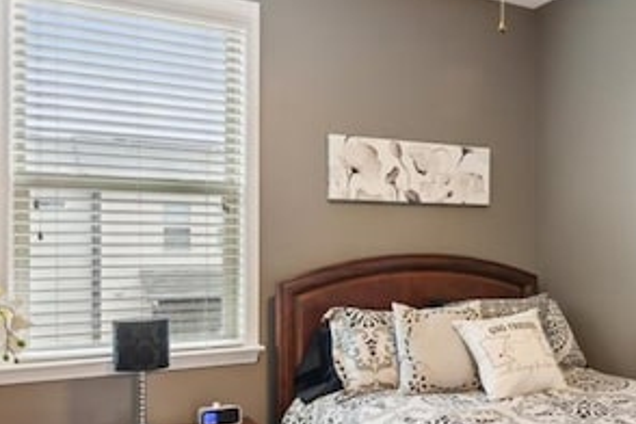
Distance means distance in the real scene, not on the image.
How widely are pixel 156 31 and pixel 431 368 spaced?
1899 mm

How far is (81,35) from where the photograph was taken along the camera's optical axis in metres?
3.11

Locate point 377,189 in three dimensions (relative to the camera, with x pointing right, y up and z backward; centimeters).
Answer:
(32, 11, -352)

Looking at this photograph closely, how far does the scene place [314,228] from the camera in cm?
342

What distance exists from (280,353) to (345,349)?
1.23 feet

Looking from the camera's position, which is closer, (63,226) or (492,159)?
(63,226)

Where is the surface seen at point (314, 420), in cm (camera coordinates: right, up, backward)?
(0, -86, -283)

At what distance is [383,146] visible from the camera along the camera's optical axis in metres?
3.55

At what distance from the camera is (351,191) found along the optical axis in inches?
136

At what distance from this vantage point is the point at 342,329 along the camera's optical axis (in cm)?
304

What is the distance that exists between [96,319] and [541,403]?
6.15ft

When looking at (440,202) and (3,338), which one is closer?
(3,338)

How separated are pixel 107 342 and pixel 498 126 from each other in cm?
232

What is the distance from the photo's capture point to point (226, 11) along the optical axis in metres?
3.30

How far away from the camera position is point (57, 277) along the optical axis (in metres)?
3.03

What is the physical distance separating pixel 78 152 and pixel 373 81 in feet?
4.66

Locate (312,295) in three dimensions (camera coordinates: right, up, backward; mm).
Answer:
(-9, -400, -3309)

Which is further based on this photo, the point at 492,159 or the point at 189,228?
the point at 492,159

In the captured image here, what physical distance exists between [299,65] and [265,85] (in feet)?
0.68

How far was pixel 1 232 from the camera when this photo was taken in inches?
116

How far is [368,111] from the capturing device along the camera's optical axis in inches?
140
